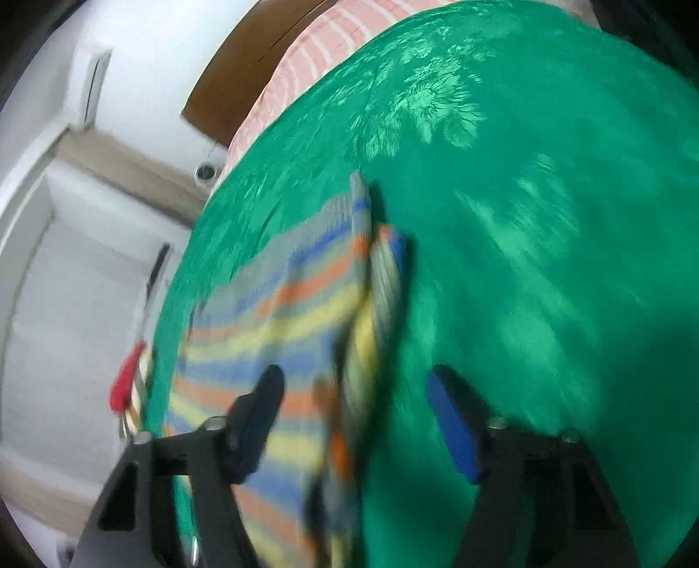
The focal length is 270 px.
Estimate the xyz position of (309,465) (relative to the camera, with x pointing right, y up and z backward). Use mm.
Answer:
(-21, -84, -111)

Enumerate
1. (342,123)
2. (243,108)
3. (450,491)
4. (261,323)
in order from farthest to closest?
(243,108) → (342,123) → (261,323) → (450,491)

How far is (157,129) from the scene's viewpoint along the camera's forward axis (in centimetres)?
133.5

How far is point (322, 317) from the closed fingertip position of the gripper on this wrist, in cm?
3.7

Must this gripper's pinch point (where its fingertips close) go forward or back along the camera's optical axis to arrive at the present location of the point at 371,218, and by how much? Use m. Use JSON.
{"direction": "forward", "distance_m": 0.043}

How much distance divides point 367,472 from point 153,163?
2.50 meters

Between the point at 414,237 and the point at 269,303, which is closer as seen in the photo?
the point at 414,237

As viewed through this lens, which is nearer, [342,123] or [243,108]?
[342,123]

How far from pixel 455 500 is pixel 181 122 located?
2257mm

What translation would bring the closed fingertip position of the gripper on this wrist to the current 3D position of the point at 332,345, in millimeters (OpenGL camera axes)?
(-11, 11, -4)

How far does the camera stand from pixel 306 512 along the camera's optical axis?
98mm

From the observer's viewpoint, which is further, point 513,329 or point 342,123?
point 342,123

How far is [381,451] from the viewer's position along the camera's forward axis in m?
0.11

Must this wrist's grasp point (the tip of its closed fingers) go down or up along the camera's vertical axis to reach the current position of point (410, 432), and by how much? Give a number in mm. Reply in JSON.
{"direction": "down", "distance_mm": 21}

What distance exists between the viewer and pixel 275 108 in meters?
0.96

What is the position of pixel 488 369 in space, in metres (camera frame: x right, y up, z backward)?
(0.050, -0.027, -0.087)

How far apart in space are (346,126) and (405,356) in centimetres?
28.6

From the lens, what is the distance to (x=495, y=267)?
0.322 ft

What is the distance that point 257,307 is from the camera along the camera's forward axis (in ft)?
0.73

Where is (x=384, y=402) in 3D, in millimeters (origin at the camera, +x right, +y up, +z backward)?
(15, -50, -117)

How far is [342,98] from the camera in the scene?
35.0 cm

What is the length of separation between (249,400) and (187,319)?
52.7cm

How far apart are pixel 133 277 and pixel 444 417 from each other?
2652mm

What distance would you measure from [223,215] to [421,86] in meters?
0.57

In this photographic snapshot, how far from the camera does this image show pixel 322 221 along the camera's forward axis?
0.638 ft

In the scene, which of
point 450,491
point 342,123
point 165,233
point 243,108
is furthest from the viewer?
point 165,233

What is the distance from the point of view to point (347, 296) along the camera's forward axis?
0.462 feet
